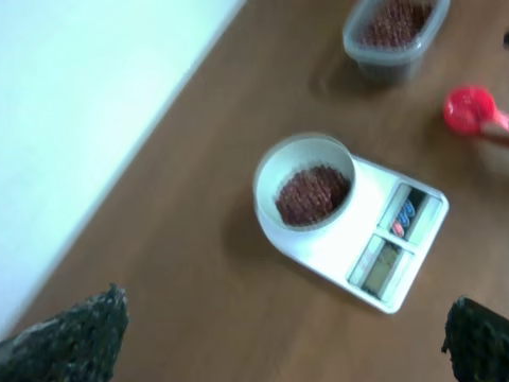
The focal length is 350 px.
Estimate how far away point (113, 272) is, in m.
0.535
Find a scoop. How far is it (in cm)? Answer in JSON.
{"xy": [472, 110], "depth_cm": 44.1}
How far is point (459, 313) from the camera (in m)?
0.093
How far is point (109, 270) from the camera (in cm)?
53.8
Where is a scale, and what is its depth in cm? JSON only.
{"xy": [366, 253], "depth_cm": 40.4}
